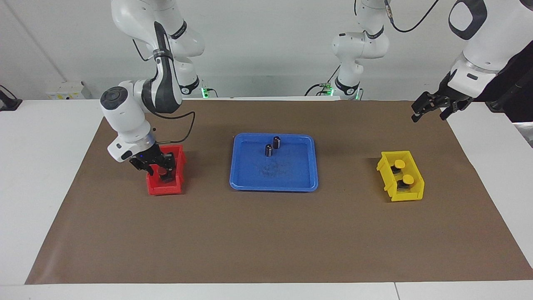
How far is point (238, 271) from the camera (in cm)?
80.1
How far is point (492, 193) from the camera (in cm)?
98.1
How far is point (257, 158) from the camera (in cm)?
104.5
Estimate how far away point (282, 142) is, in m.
1.090
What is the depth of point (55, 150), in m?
1.047
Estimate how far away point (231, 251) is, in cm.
83.8
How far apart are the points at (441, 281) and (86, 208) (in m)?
1.206
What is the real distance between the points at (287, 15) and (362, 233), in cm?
129.8
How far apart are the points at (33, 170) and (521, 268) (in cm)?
176.2
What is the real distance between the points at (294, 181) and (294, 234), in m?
0.203
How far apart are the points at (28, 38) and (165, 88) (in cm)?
156.3
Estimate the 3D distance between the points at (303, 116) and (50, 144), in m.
1.088
